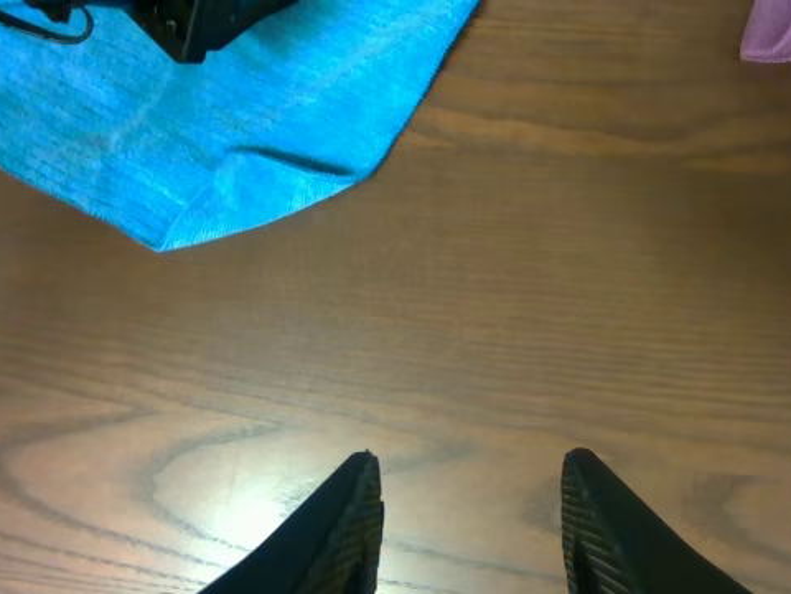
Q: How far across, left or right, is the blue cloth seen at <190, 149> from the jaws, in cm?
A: left by 17.4 centimeters
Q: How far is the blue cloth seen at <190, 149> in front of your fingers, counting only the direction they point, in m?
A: 0.269 meters
